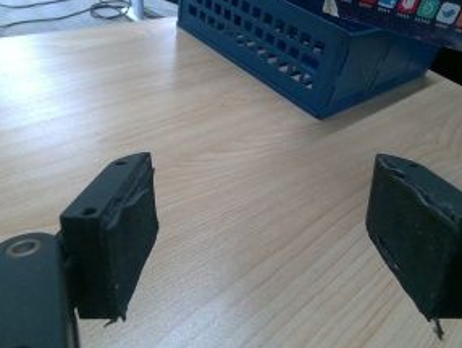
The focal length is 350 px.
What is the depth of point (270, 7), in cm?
35.7
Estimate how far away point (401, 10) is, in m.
0.27
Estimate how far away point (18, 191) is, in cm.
23.1
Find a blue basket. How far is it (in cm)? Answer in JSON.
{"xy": [327, 62], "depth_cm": 33.1}
